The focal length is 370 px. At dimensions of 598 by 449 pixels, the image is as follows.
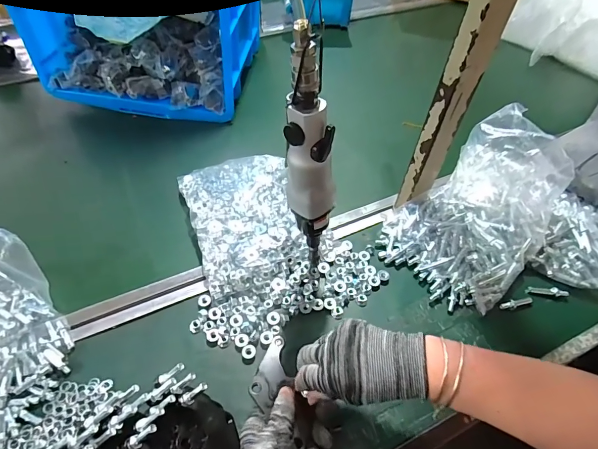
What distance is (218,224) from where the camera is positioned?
0.543 metres

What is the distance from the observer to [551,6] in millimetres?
877

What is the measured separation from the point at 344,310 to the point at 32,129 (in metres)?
0.707

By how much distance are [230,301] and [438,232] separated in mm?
307

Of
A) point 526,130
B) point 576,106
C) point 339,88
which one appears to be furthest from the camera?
point 576,106

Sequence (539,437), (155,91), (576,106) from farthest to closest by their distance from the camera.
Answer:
(576,106), (155,91), (539,437)

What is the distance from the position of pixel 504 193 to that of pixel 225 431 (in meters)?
0.517

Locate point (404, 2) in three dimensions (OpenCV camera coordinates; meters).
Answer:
(0.328, -0.686, 1.146)

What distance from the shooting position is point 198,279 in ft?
1.684

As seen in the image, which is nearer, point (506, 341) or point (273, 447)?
point (273, 447)

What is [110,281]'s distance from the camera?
520 mm

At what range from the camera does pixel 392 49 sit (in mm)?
940

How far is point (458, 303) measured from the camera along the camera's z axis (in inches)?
19.88

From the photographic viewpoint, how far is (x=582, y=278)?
0.520 metres

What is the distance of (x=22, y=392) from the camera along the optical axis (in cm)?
41.4

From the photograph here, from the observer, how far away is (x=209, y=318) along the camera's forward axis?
481mm

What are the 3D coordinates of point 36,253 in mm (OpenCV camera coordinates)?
(-359, 39, 505)

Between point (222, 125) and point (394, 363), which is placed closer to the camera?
point (394, 363)

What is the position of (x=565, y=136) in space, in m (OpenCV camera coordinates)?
(0.471, -0.155, 0.654)

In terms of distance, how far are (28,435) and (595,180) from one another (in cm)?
82.4

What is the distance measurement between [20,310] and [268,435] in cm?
35.4

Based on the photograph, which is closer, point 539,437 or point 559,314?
point 539,437

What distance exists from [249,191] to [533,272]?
441 millimetres
